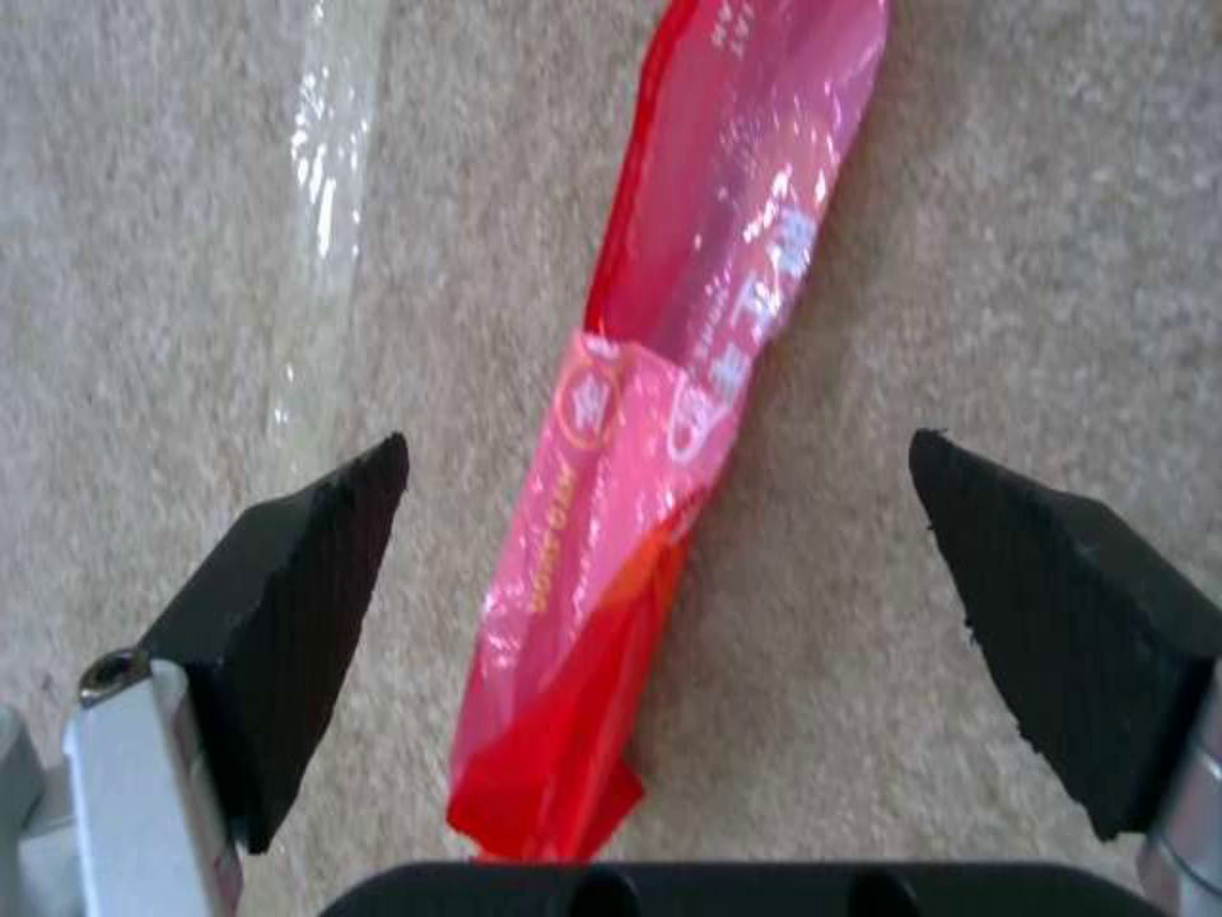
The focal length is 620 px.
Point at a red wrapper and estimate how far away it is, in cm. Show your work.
Location: (662, 419)
Edges: (557, 384), (733, 443)
Span in the image = √((733 - 557)² + (443 - 384)²) = 186 px
True span ≈ 4.6 cm
Depth = focal length · true span / span in the image = 620 · 4.6 / 186 = 15.3 cm
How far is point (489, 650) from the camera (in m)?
0.160
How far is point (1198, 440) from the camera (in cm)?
12.6
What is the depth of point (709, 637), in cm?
17.4
